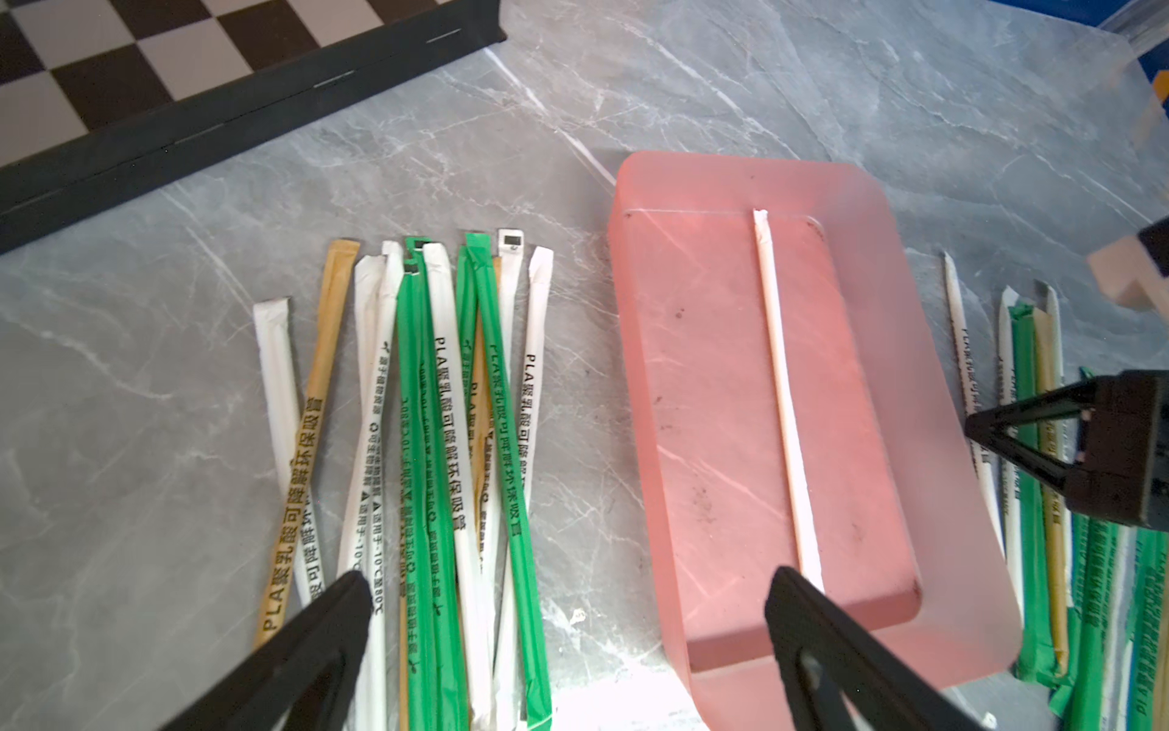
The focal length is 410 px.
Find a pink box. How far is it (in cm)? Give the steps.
Position in the image: (915, 572)
Endpoints: (638, 458), (944, 381)
Apparent size = sqrt((944 - 638)^2 + (458 - 381)^2) = 316 px
Real size: about 18.7 cm
Distance from the camera = focal length * real size / apparent size = 410 * 18.7 / 316 = 24.3 cm
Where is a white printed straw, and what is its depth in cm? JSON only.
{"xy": [797, 480], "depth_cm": 23.9}
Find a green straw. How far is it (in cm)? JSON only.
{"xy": [537, 691], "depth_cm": 18.4}
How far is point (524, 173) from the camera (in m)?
0.263
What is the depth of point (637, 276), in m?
0.258
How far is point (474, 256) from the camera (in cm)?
23.2
